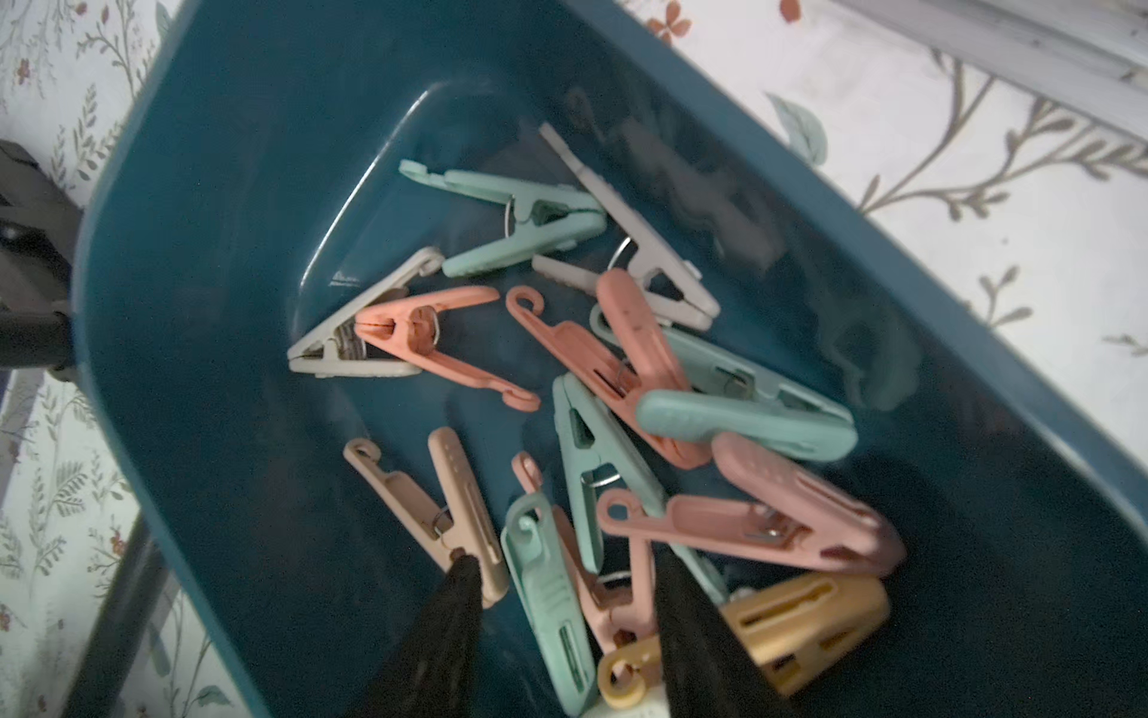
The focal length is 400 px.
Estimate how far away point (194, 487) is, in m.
0.120
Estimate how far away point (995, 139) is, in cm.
10.6
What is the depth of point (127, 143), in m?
0.112
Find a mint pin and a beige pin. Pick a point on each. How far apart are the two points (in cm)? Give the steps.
Mint pin: pixel (546, 603), depth ~ 12.1 cm
Beige pin: pixel (464, 496), depth ~ 14.0 cm
Offset in the image plane ~ 3.8 cm
Depth offset = 14.0 - 12.1 = 1.9 cm
Distance = sqrt(offset in the image plane**2 + depth offset**2) = sqrt(3.8**2 + 1.9**2) = 4.2 cm
